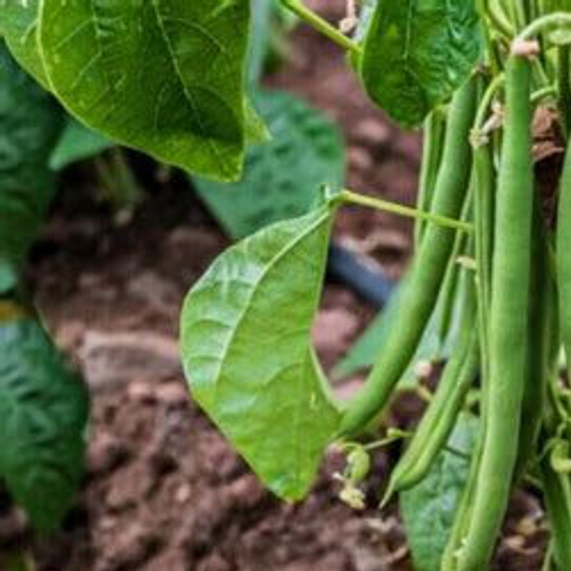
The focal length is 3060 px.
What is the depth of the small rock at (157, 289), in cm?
139.3
